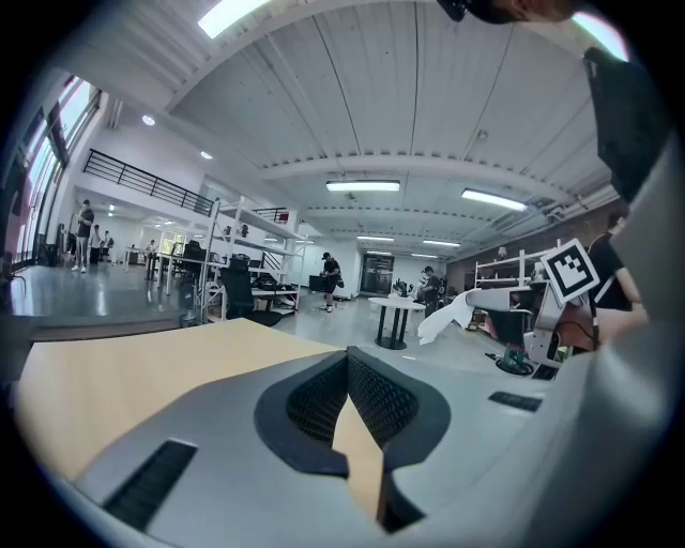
Going straight from the spot at (209, 295) to the white paper tissue near (457, 314) covers 2.76 m.
Relative to the camera, the white paper tissue near (457, 314) sits at a depth of 0.23 m.
From the spot at (324, 156) to the spot at (444, 209) it is 2.69 m.
In the real scene, the spot at (231, 265) and the spot at (212, 311) are separated by 1.03 m, point to point.
The z-distance from the camera to the spot at (231, 265) is 1.67 m.
Along the camera's viewing axis, the spot at (340, 244) is 5.18 m out.
